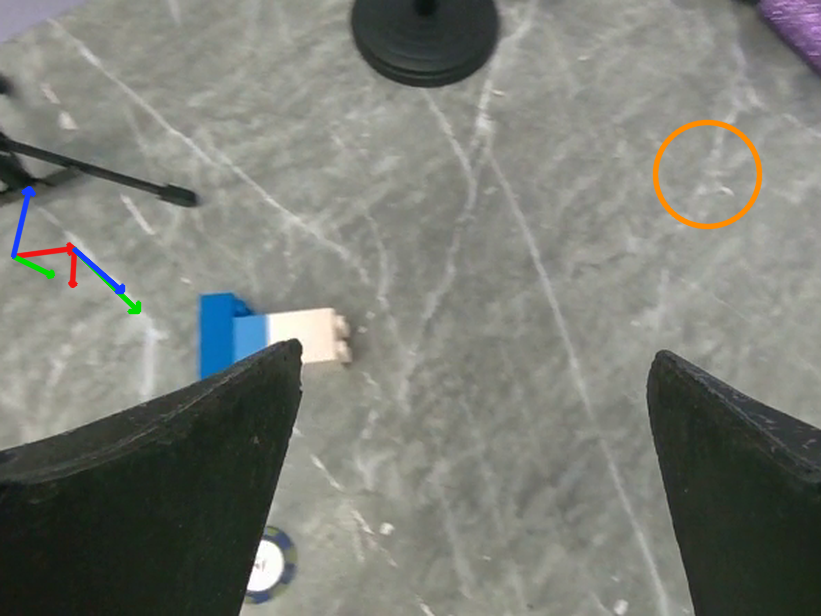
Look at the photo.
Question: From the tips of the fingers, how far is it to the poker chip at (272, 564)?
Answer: About 25.9 cm.

